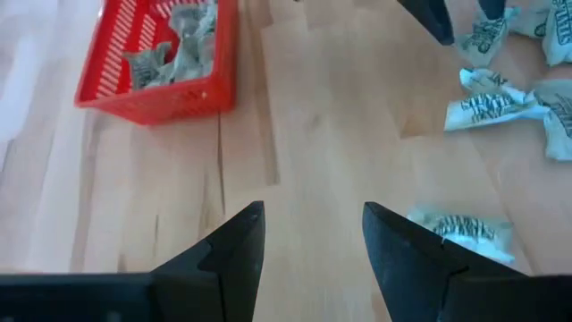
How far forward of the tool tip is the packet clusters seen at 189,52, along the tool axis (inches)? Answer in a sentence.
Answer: In the gripper's forward direction, the gap from the tips to the packet clusters seen at 189,52 measures 6.7 inches.
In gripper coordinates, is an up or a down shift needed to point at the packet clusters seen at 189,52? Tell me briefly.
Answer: It's up in the gripper's frame.
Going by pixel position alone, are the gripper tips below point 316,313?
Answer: No.
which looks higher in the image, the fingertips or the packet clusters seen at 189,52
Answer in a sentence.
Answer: In the image, the packet clusters seen at 189,52 appears higher than the fingertips.
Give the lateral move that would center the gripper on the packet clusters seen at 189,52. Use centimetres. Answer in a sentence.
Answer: With respect to the gripper tips, the lateral displacement of the packet clusters seen at 189,52 is 9.6 centimetres left.
